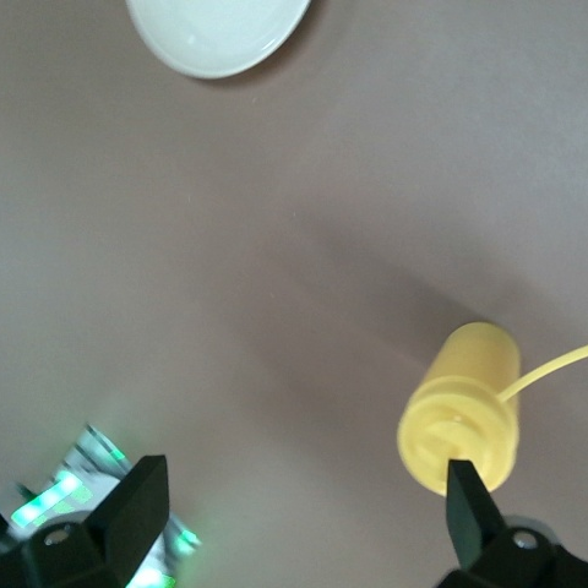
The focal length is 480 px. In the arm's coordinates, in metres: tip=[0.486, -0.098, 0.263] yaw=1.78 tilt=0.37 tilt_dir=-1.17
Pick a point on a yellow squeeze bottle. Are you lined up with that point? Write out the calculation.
Yellow squeeze bottle: pixel (461, 410)
Spot straight below the gripper: (437, 310)
Error right in the picture ≈ 0.040 m
Error up in the picture ≈ -0.016 m
Picture right, in the arm's axes = (cos(yaw), sin(yaw)) = (cos(1.78), sin(1.78)) = (-0.208, 0.978)
Picture up, in the arm's axes = (-sin(yaw), cos(yaw)) = (-0.978, -0.208)
Move = error right × picture right + error up × picture up = 0.040 × (-0.208, 0.978) + (-0.016) × (-0.978, -0.208) = (0.007, 0.042) m
Goal = tip + move = (0.486, -0.098) + (0.007, 0.042) = (0.493, -0.056) m
Distance to move = √(0.007² + 0.042²) = 0.043 m
Lined up (within 0.02 m)? 0.043 ≥ 0.02, so no
